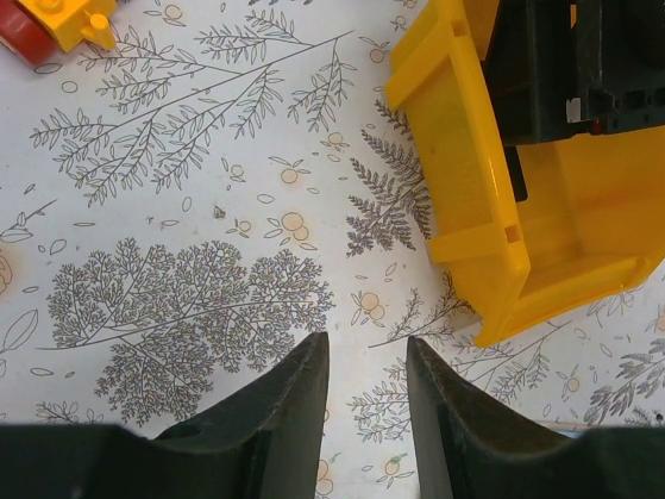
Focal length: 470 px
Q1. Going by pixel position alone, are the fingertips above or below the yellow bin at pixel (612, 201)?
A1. The fingertips appear below the yellow bin at pixel (612, 201) in the picture.

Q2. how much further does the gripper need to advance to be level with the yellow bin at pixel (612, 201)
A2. The yellow bin at pixel (612, 201) is 5.3 inches ahead.

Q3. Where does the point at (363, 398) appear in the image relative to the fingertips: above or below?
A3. The point at (363, 398) appears below the fingertips in the image.

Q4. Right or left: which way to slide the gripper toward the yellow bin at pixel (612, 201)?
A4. The yellow bin at pixel (612, 201)? right.

